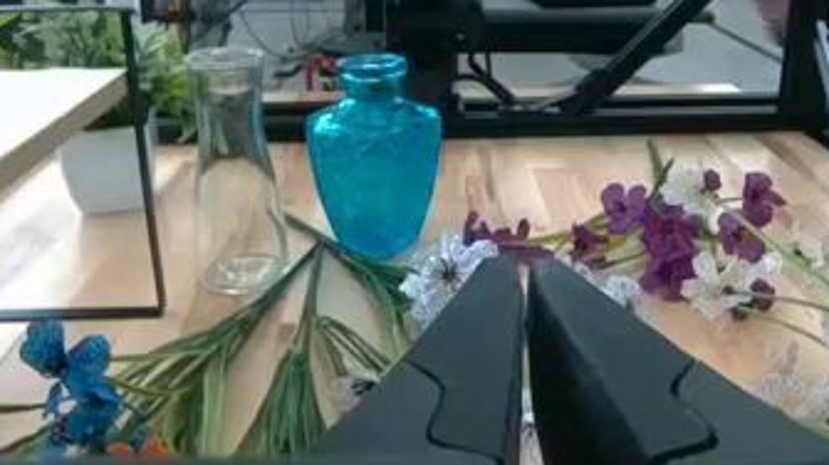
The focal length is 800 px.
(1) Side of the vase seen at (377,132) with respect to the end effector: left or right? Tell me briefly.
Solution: left
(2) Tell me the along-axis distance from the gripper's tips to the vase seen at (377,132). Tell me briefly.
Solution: Roughly 378 millimetres ahead of the tips.
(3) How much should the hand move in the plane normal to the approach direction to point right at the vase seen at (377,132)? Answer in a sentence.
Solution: The gripper should go 58 millimetres to the left and 103 millimetres down.
